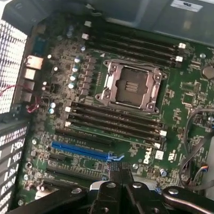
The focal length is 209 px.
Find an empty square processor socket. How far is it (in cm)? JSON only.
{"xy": [130, 85], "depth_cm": 32.9}
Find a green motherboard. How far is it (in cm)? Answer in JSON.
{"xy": [189, 93], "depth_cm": 33.0}
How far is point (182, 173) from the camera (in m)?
0.32
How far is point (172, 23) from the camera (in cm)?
28.0
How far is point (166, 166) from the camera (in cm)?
32.9
